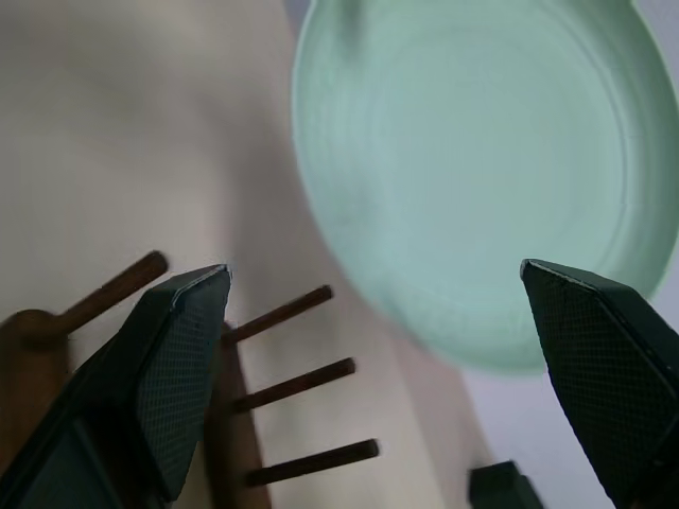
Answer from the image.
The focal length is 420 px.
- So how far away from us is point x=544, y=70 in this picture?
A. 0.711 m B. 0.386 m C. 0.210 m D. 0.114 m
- C
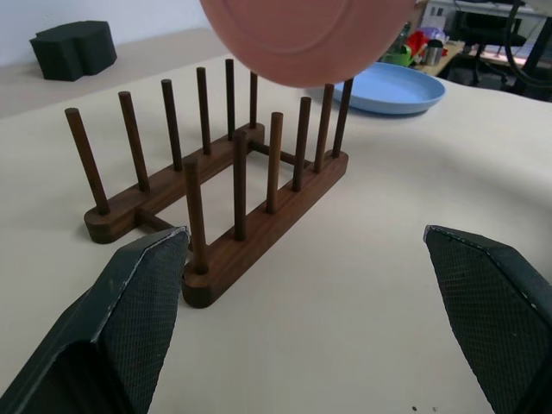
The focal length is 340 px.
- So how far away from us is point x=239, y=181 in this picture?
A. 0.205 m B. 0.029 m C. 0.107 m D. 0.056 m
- A
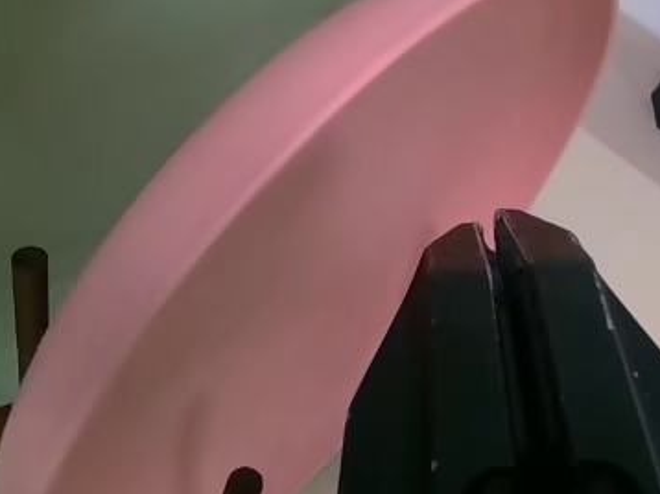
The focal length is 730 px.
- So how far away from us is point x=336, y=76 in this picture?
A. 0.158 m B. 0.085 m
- B
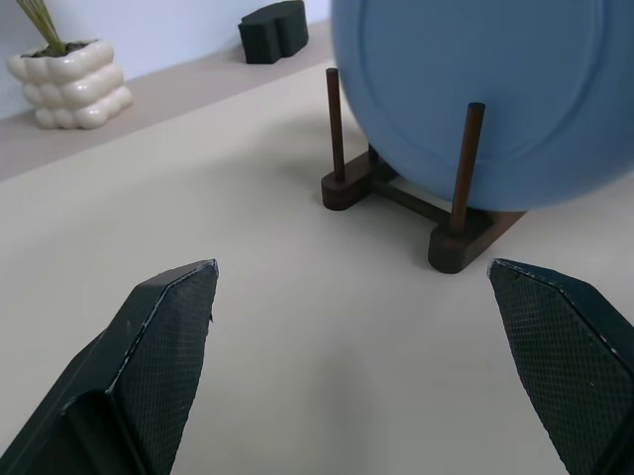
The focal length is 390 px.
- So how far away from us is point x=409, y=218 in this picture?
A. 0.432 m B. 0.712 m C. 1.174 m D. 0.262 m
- D
